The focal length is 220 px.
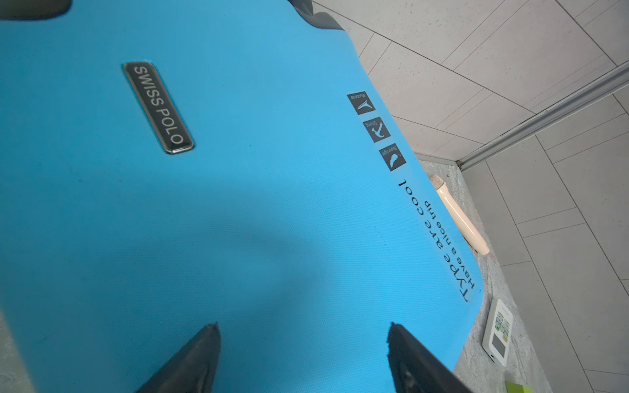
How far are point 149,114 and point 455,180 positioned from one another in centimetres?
74.8

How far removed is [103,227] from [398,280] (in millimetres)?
173

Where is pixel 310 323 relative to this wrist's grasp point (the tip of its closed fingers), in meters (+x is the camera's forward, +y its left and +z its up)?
(0.031, -0.004, -0.011)

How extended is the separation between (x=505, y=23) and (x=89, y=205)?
559 millimetres

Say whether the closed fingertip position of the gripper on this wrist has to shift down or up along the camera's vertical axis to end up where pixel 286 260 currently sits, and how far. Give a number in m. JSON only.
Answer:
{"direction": "up", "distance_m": 0.022}

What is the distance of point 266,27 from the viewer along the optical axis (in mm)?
187

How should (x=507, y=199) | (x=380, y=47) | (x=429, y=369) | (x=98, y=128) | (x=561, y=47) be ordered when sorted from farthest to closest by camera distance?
(x=507, y=199), (x=561, y=47), (x=380, y=47), (x=98, y=128), (x=429, y=369)

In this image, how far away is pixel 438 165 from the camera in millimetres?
641

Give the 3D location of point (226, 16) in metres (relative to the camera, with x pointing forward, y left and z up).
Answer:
(0.170, 0.061, 0.138)

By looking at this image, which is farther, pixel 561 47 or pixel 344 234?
pixel 561 47

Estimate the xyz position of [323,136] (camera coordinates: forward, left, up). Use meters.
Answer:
(0.173, -0.014, 0.052)

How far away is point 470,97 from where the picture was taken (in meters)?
0.484

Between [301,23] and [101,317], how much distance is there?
256 millimetres

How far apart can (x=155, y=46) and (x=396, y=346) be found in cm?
19.8

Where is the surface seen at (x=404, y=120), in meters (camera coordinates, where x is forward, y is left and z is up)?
(0.521, -0.235, 0.193)

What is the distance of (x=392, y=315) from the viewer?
0.147 metres

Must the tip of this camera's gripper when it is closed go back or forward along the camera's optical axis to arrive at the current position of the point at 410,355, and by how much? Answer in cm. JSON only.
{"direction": "back", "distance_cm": 1.9}

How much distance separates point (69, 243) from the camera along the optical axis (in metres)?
0.093

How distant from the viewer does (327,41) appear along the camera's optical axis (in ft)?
0.728

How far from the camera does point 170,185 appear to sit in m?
0.115

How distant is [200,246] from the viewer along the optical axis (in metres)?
0.114

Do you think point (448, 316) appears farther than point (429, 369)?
Yes

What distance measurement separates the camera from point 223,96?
0.477ft

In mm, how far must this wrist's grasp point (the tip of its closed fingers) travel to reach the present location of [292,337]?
30

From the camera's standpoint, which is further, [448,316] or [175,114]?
[448,316]

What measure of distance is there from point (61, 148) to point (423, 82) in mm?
522

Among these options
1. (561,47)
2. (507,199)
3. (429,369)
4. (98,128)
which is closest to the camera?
(429,369)
